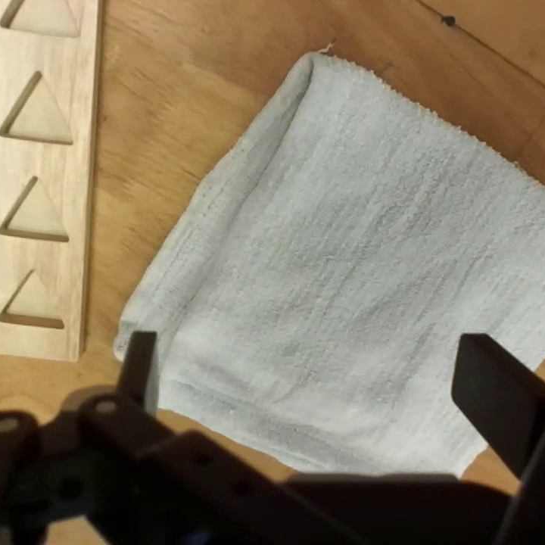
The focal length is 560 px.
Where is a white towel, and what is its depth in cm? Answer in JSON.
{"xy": [368, 241], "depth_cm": 29.5}
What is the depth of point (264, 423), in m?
0.331
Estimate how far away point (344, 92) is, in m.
0.257
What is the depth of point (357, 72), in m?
0.257
